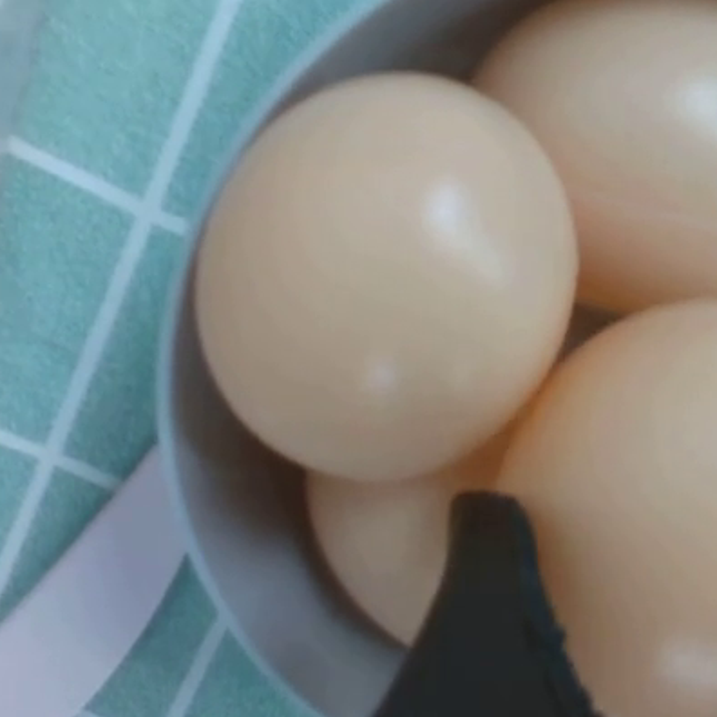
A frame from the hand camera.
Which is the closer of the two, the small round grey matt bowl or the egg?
The egg.
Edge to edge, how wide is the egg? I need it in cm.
4.1 cm.
